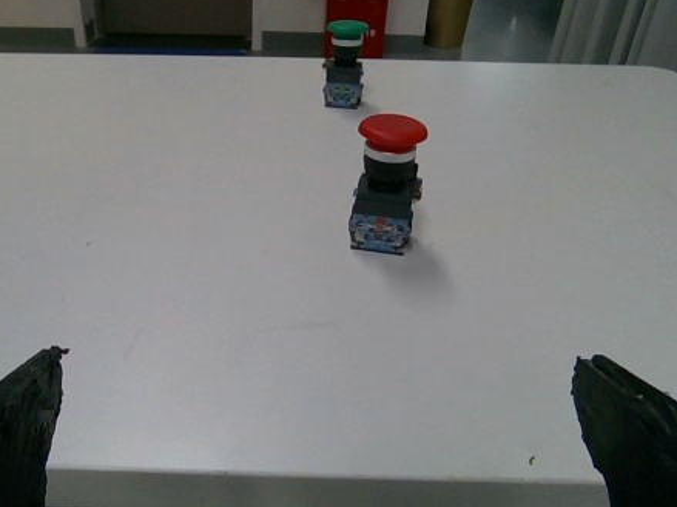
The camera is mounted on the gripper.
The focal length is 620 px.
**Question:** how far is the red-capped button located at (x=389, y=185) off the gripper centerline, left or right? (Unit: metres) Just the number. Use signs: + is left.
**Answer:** -0.064

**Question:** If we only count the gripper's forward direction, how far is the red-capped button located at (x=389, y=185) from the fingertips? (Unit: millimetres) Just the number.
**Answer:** 237

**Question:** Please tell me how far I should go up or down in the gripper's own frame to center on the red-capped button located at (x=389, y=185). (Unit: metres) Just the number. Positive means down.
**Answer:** 0.080

